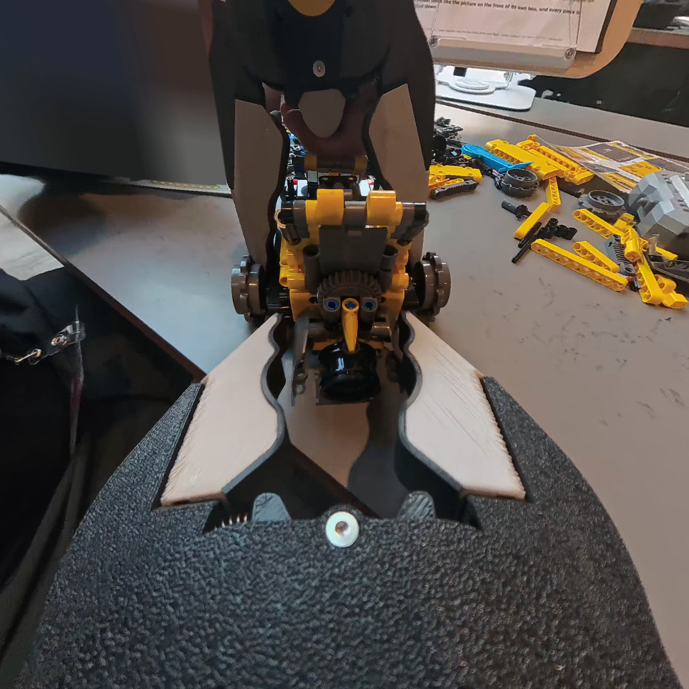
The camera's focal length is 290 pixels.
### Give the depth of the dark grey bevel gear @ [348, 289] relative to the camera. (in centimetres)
11.3 cm.

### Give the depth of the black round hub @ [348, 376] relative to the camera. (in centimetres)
11.9 cm.

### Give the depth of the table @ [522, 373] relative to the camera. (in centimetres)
17.2 cm.

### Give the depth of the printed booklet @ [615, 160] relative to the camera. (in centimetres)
37.2 cm.

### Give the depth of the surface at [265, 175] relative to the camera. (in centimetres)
15.5 cm.

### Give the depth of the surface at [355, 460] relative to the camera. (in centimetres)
13.9 cm.

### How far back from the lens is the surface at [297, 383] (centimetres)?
13.4 cm.

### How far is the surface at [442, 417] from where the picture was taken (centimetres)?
7.9 cm.

